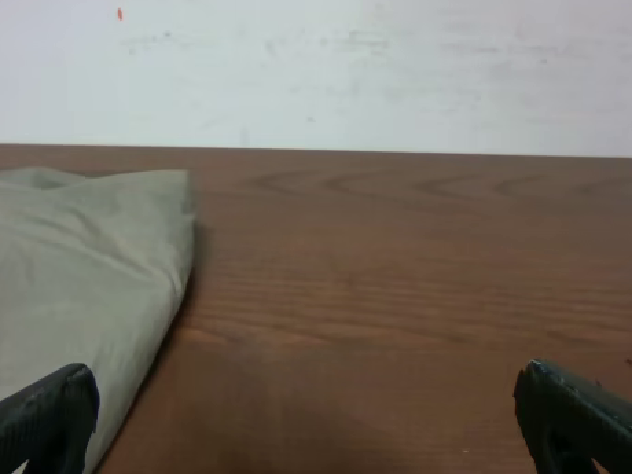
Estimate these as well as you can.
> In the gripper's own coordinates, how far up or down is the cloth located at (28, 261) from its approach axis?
78 mm down
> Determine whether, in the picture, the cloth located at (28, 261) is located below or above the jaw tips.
Above
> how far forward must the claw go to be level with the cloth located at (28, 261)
183 mm
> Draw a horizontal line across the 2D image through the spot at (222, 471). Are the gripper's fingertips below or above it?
Above
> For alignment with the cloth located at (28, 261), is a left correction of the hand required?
Yes
